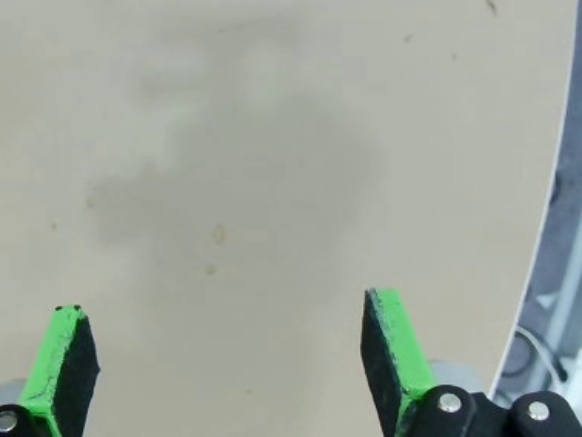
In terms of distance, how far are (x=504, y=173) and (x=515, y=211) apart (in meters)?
0.029

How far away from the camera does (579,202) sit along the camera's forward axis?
3.771 ft

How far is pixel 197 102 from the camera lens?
305mm

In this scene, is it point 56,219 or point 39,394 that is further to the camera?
point 56,219

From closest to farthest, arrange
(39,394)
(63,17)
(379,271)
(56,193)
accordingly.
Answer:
(39,394) → (63,17) → (56,193) → (379,271)

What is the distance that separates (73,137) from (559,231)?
44.06 inches

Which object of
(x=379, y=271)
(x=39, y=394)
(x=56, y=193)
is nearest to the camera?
(x=39, y=394)

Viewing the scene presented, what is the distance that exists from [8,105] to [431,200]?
0.262 m

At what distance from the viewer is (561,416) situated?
9.9 cm

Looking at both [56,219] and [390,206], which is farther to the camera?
[390,206]

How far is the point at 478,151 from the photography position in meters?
0.347

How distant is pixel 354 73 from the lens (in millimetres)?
319

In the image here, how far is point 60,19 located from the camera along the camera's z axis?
279 millimetres

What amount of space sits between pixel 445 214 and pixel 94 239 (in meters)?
0.218

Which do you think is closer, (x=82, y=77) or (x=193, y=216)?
(x=82, y=77)

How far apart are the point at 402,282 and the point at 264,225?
0.100 meters

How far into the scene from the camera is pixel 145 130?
0.992 ft

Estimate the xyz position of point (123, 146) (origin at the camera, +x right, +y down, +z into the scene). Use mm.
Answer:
(-93, -40, 302)

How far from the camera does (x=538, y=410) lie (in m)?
0.101

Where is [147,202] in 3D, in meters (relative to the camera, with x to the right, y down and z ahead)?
(-0.082, -0.009, 0.311)

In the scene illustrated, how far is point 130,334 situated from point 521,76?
0.988 ft

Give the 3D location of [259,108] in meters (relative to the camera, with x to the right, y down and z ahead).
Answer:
(-0.017, -0.062, 0.313)

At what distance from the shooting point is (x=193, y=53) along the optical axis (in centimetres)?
29.8
